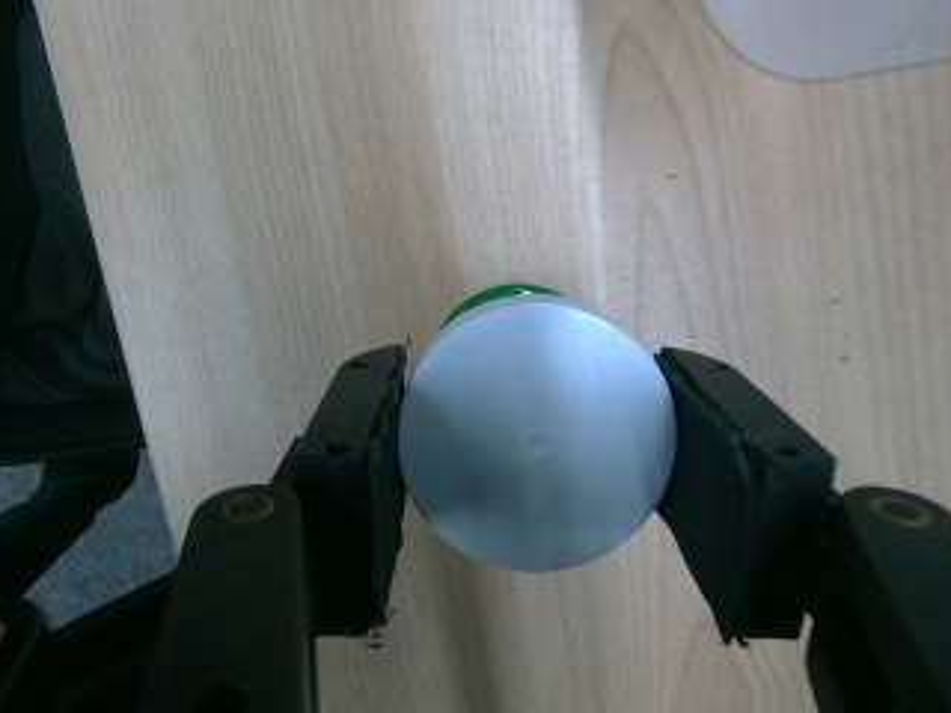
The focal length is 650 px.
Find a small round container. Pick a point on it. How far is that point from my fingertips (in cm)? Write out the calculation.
Where the fingertips would meet: pixel (525, 393), depth ≈ 11.2 cm
Small round container: pixel (536, 450), depth ≈ 8.9 cm
Ahead = object depth − fingertip depth = 8.9 − 11.2 = -2.3 cm
Right of the fingertips ≈ 0.0 cm
Down from the fingertips ≈ 0.6 cm
Distance = √(ahead² + right² + down²) = √((-2.3)² + 0.0² + 0.6²) = 2.4 cm
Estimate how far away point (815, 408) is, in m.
0.160
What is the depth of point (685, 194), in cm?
15.2
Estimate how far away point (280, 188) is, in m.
0.154
